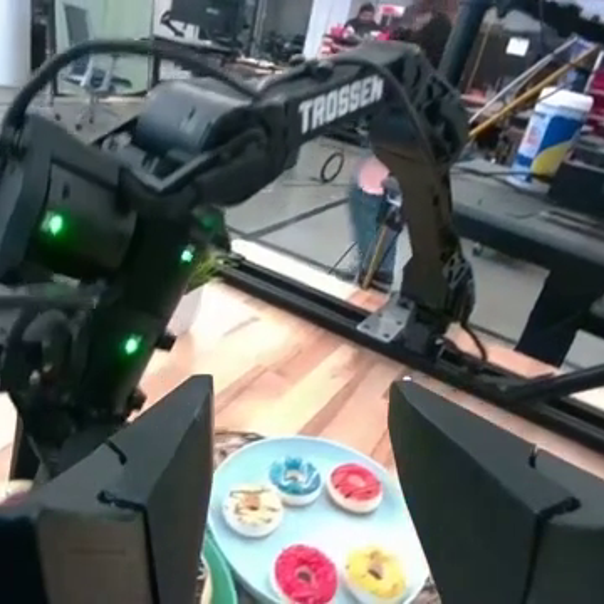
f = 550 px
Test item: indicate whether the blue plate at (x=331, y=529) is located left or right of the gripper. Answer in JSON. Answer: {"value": "right"}
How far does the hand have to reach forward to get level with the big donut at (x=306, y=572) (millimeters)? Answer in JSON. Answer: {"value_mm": 209}
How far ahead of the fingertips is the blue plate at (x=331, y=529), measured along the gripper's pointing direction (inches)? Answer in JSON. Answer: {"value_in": 10.4}
